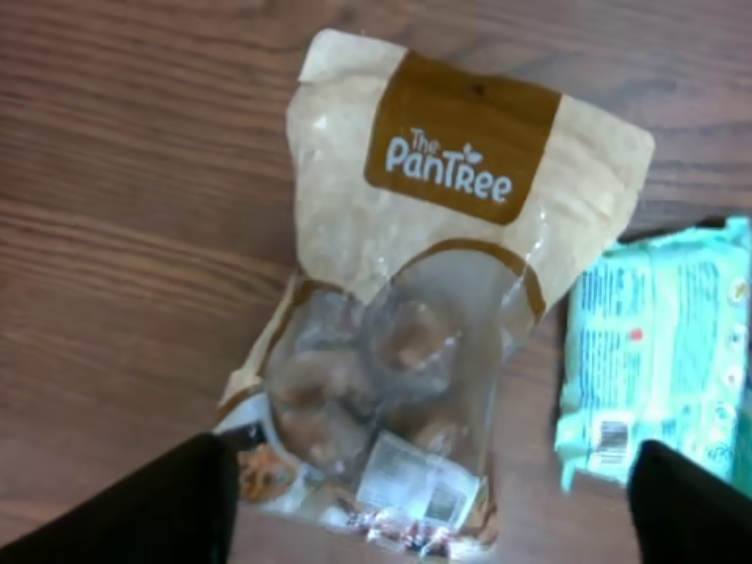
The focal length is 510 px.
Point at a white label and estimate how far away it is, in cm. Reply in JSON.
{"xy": [414, 483], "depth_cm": 22.2}
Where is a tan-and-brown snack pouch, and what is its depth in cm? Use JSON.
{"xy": [469, 173], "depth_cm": 20.0}
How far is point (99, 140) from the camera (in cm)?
24.3
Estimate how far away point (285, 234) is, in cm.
24.5
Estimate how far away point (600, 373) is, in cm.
22.4
